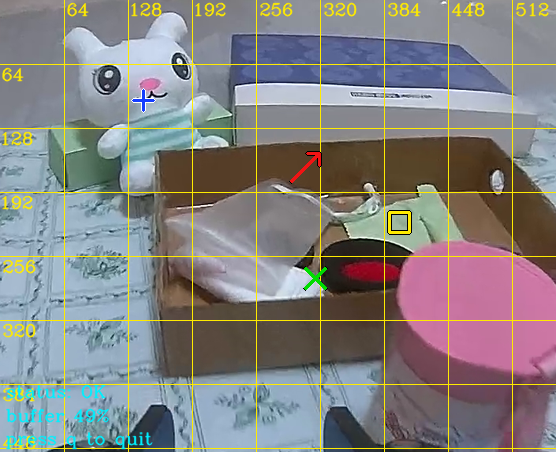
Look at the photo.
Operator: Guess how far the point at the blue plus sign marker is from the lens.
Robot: About 53.9 cm.
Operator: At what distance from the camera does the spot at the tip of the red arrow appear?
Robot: About 55.5 cm.
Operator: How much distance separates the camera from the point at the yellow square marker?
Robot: About 54.2 cm.
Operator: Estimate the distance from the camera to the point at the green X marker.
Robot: About 43.7 cm.
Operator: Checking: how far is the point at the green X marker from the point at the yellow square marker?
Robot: About 14.2 cm.
